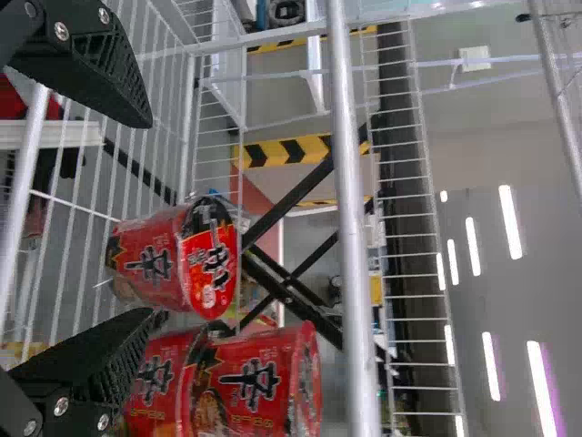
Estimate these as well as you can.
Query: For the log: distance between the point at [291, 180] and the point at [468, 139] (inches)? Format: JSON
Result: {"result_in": 35.1}
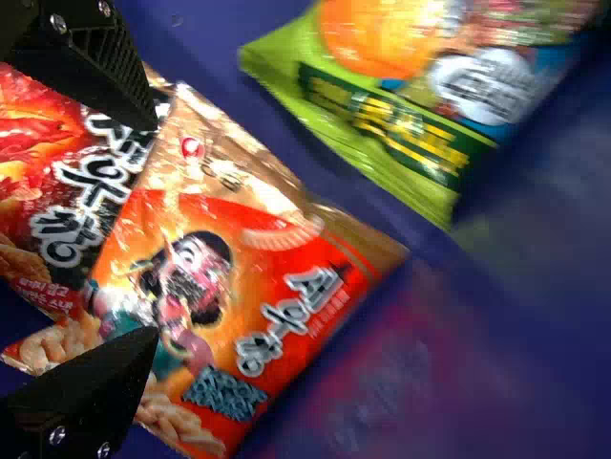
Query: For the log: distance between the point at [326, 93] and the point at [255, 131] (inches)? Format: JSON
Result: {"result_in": 2.8}
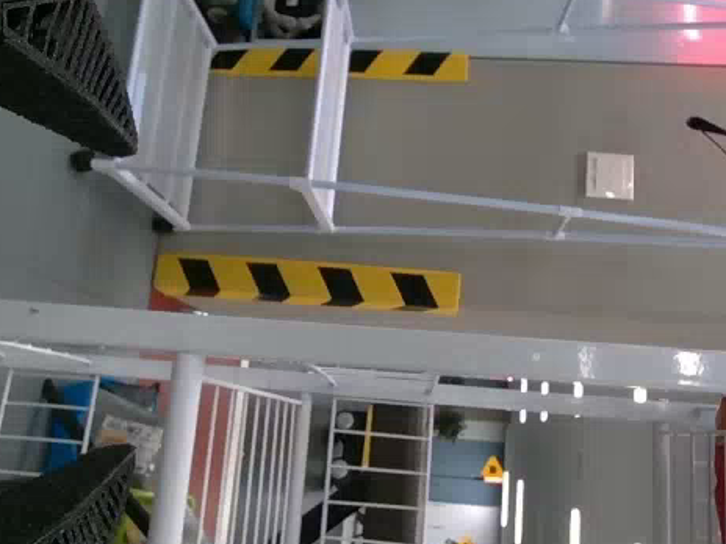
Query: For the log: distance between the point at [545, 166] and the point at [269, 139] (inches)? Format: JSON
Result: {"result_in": 29.0}
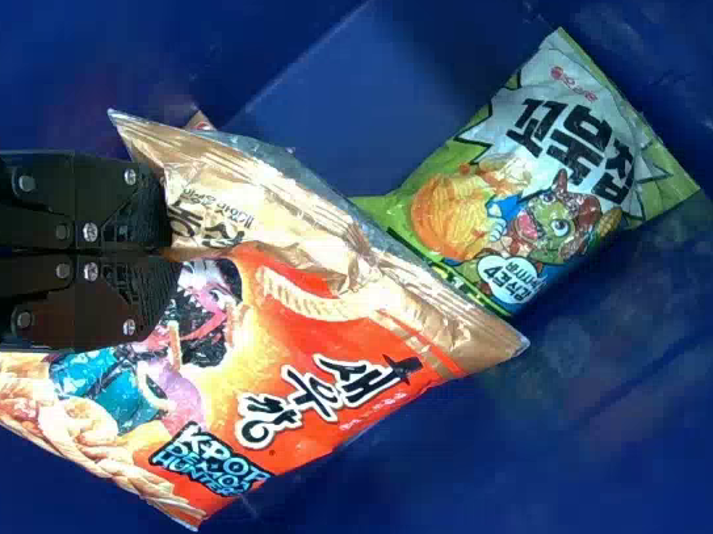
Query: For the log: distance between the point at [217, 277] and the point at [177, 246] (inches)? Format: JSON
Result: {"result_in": 0.9}
